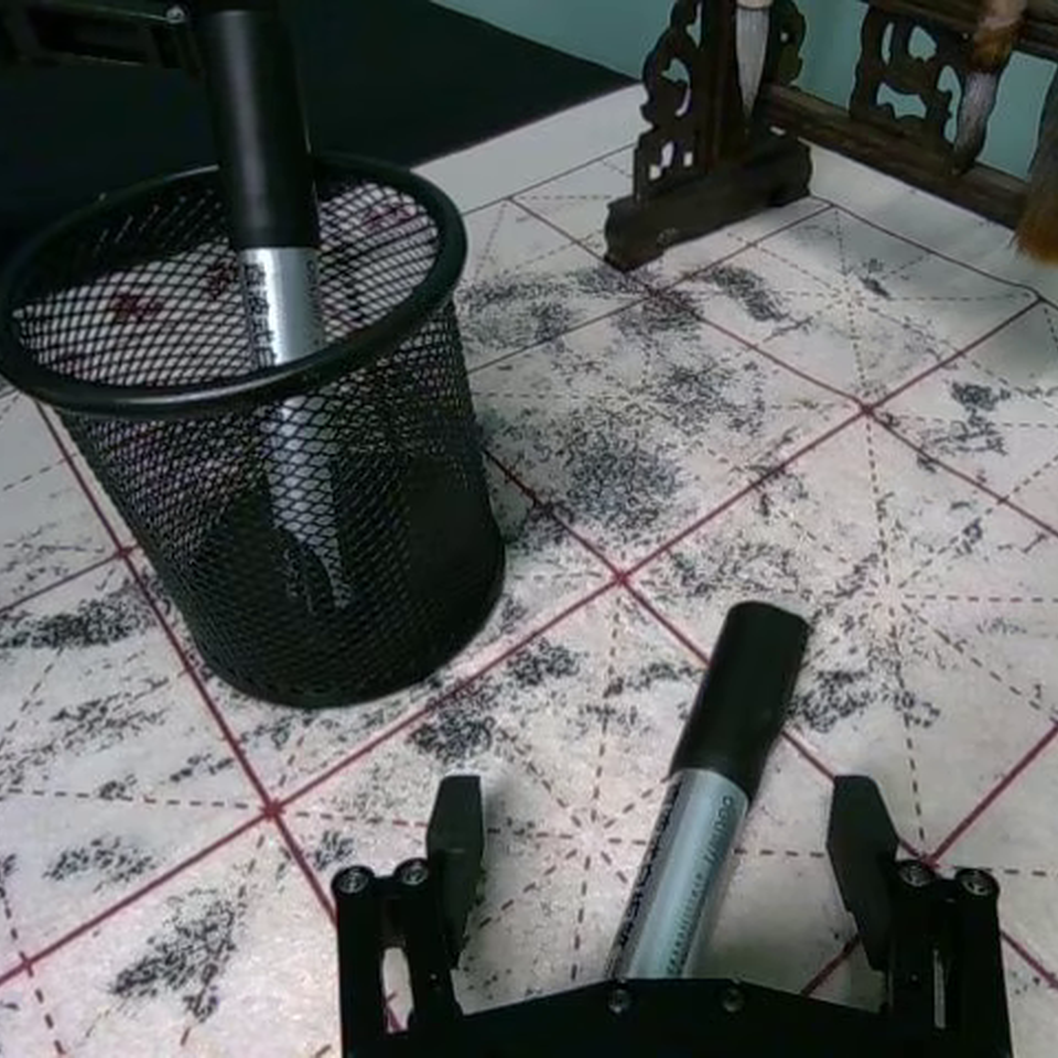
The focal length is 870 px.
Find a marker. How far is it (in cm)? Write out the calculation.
Pixel: (746, 688)
Edges: (668, 783), (745, 810)
Apparent size = sqrt((745 - 668)^2 + (810 - 783)^2) = 82 px
Actual size: about 1.7 cm
Distance = focal length * actual size / apparent size = 870 * 1.7 / 82 = 18.0 cm
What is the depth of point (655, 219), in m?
0.333
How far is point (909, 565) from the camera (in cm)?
23.4
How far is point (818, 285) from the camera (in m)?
0.328
